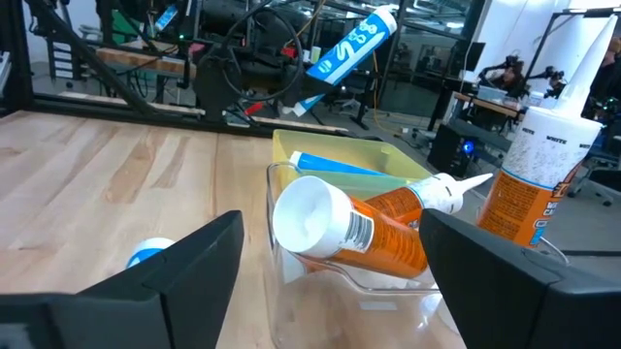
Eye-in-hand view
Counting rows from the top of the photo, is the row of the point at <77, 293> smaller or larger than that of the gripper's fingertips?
Larger
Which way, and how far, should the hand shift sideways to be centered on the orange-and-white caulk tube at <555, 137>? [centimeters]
Right by 17 cm
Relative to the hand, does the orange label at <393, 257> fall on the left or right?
Right
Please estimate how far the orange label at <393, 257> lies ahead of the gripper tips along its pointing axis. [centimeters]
9 cm
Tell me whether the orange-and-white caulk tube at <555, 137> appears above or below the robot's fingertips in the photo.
Above
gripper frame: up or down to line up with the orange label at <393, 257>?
Down
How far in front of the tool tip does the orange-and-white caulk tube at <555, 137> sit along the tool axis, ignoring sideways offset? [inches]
5 in
